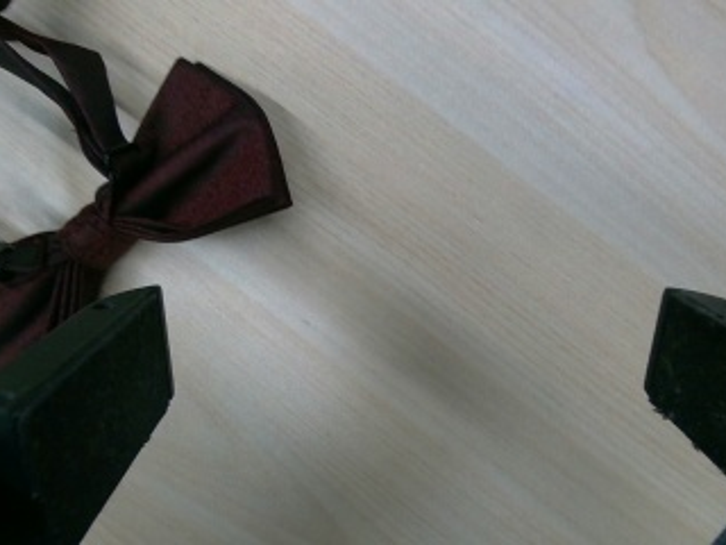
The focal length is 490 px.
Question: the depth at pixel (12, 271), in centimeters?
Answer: 15.3 centimeters

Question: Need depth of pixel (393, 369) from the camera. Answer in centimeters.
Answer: 15.6 centimeters

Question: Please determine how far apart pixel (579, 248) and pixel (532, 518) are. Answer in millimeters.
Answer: 87 millimeters

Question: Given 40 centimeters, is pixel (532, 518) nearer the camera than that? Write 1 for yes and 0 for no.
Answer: 1

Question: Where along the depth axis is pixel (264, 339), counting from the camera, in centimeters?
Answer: 15.8 centimeters

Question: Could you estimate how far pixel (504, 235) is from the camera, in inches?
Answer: 6.0 inches

